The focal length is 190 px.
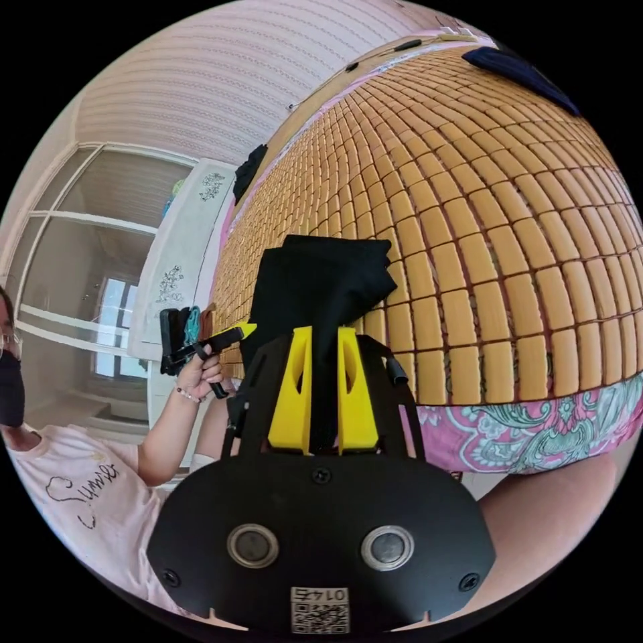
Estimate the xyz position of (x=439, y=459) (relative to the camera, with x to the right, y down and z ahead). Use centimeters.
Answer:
(11.5, 13.0, 14.0)

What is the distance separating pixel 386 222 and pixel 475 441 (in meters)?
0.244

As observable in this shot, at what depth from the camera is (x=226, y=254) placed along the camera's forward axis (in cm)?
111.3

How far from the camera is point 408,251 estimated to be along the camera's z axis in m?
0.173

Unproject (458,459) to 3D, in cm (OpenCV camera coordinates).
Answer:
(12.4, 12.1, 12.3)

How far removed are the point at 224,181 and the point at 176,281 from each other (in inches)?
47.27

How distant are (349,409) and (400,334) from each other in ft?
0.399

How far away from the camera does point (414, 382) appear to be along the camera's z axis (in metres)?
0.153

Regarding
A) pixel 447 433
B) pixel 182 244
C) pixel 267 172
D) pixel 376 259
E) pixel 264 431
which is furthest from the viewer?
pixel 182 244

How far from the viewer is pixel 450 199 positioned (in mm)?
139

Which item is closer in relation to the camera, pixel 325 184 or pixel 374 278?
pixel 374 278

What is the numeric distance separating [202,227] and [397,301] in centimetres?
187.1

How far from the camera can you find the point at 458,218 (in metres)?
0.133

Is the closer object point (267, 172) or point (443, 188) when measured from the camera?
point (443, 188)

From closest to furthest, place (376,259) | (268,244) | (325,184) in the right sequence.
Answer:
1. (376,259)
2. (325,184)
3. (268,244)

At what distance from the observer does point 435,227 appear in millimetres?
151

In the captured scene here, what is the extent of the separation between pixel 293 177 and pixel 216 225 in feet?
4.515

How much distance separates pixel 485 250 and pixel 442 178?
10.4cm

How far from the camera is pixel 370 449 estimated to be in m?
0.057

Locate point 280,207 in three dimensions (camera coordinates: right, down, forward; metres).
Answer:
(-0.134, -0.369, 0.497)

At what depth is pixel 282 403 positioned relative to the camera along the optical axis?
0.071 m

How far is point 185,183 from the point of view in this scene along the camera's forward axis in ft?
4.029

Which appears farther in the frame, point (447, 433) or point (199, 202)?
point (199, 202)
